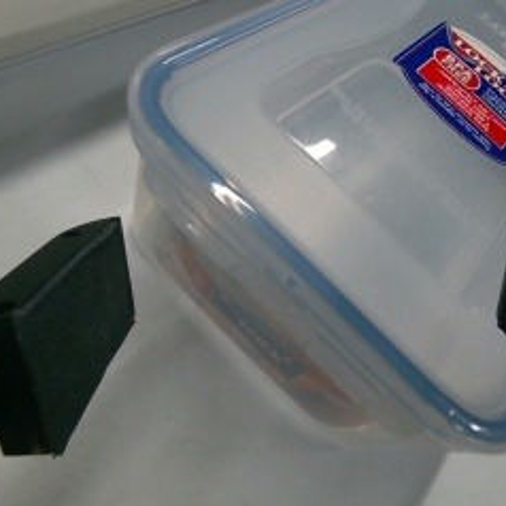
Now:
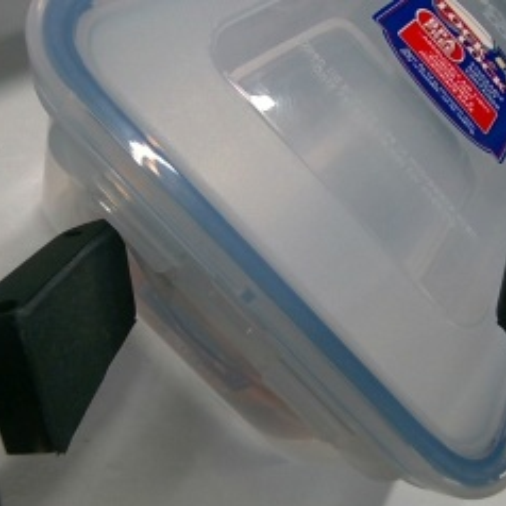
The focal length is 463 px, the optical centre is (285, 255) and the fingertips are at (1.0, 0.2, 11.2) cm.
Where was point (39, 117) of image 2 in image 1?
[134, 157]
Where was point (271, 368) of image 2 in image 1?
[311, 343]
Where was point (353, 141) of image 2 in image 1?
[378, 163]
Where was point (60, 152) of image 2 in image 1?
[151, 181]
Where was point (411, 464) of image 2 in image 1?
[430, 420]
